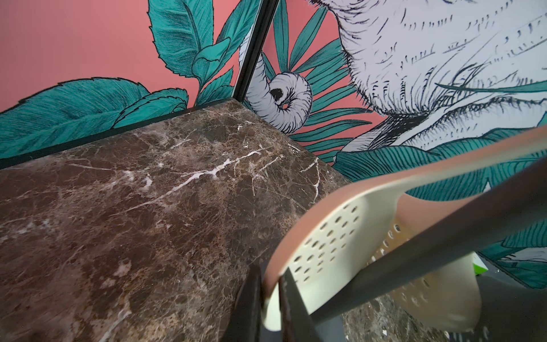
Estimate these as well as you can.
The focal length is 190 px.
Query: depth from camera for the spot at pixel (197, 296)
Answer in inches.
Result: roughly 7.9 inches
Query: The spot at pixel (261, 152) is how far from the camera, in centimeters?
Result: roughly 44.0 centimeters
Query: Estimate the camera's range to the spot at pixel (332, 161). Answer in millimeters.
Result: roughly 620 millimeters
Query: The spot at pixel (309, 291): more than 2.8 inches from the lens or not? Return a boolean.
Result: true
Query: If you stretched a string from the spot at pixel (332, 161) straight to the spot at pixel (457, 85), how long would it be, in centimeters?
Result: roughly 32.9 centimeters
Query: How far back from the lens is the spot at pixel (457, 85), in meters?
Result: roughly 0.430 meters
